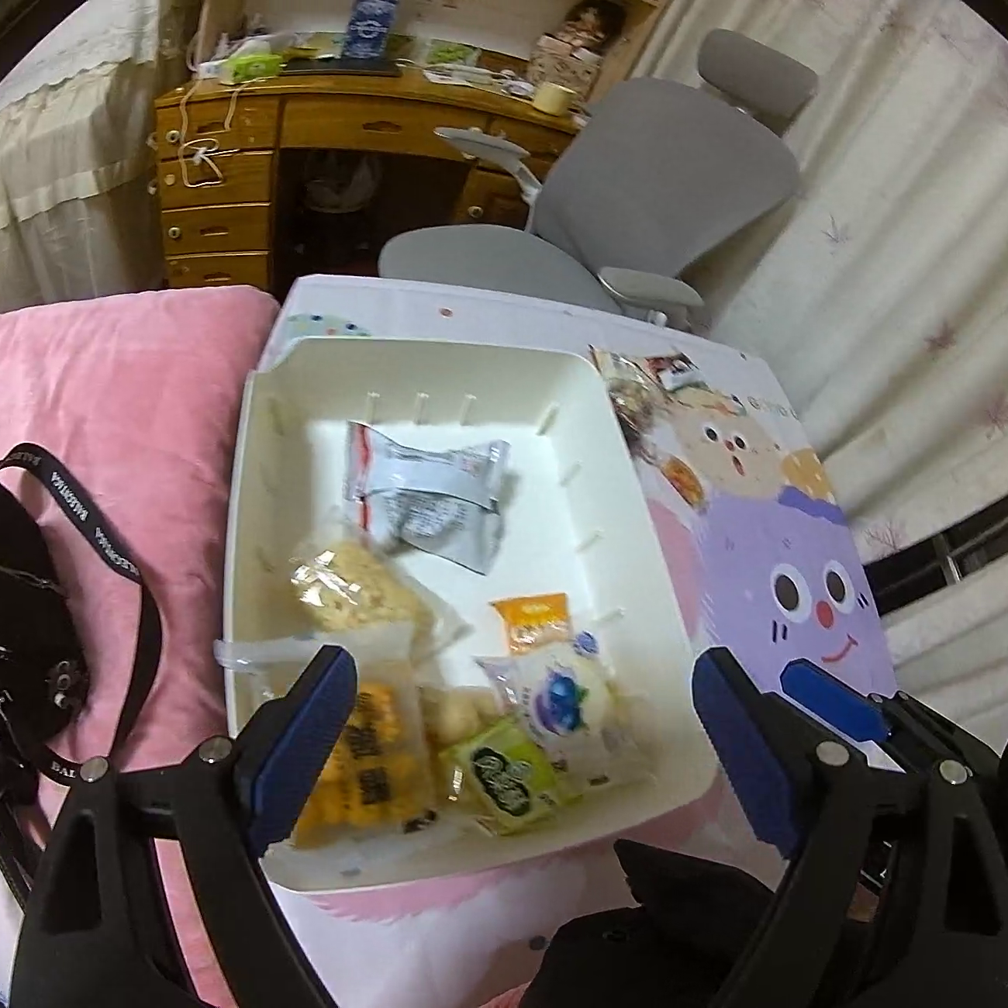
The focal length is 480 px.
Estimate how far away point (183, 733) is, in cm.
31.4
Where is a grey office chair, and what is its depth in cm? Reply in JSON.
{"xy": [647, 202], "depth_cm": 72.8}
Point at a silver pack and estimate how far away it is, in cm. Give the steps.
Position in the image: (429, 497)
Endpoints: (349, 490), (498, 508)
Apparent span = √((498 − 349)² + (508 − 490)²) = 150 px
Actual span ≈ 10.1 cm
Distance = focal length × actual span ÷ apparent span = 480 × 10.1 ÷ 150 = 32.3 cm
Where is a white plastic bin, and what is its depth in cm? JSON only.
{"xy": [267, 497], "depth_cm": 29.2}
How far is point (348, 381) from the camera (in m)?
0.318
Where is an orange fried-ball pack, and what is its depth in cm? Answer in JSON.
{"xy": [360, 768], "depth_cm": 18.2}
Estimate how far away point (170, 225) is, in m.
0.805
